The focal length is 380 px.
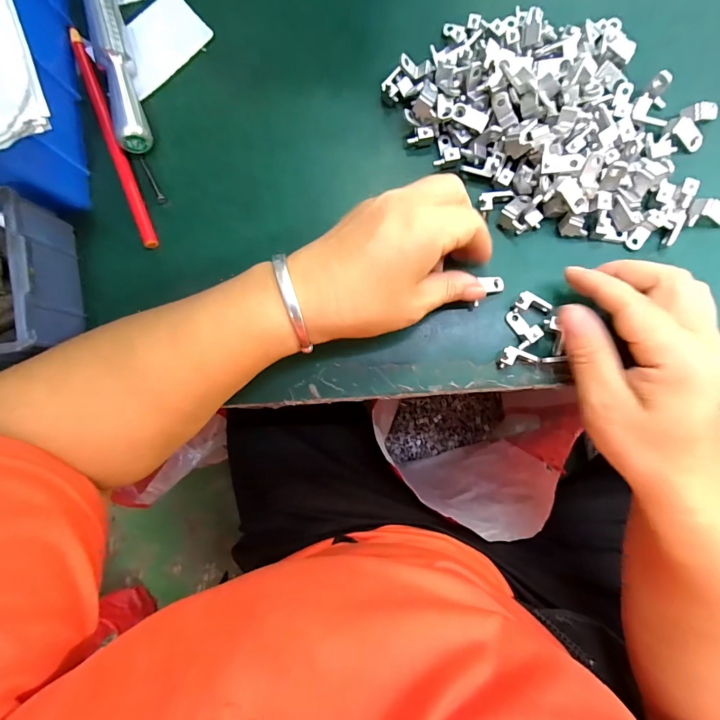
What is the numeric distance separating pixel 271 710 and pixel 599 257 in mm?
291

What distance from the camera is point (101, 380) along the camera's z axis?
0.612 ft

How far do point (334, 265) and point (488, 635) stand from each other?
21.8cm

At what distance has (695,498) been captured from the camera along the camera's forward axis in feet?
0.606

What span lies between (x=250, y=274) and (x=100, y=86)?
20.2 cm

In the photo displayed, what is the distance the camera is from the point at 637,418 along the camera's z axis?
18.5 cm

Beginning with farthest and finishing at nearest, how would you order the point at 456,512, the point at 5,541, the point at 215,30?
1. the point at 456,512
2. the point at 215,30
3. the point at 5,541

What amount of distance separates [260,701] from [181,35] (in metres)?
0.389

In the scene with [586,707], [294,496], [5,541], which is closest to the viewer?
[5,541]

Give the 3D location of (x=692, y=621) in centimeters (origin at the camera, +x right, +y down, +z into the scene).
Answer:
(17.9, 14.1, 20.3)

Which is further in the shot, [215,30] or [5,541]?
[215,30]

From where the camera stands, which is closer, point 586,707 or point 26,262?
point 586,707

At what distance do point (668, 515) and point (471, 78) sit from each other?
272 mm

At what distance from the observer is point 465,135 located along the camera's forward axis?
0.794 feet

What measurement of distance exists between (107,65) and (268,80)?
4.17 inches

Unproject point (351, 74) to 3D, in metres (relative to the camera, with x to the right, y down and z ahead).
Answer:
(-0.006, -0.200, 0.263)

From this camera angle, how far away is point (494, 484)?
50.1cm

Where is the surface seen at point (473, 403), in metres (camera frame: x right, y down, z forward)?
(0.235, 0.089, 0.775)

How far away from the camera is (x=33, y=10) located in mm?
234

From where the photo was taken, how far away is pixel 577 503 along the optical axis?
0.396 meters

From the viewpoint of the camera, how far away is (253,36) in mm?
266

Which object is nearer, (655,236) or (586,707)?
(586,707)

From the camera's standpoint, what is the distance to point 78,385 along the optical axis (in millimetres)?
186
